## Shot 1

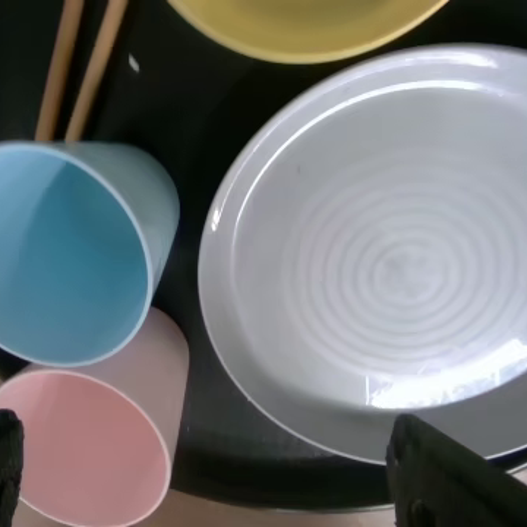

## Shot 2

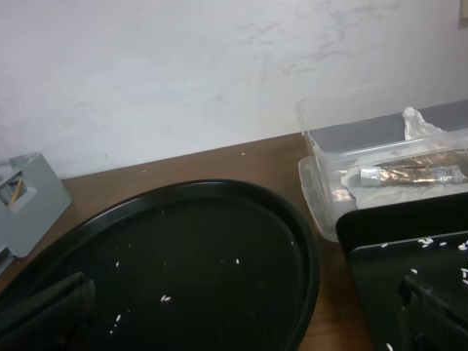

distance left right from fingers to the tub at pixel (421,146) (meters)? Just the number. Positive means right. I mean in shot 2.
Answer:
0.157
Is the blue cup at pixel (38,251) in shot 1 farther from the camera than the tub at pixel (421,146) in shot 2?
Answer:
No
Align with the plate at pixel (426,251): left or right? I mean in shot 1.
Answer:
right
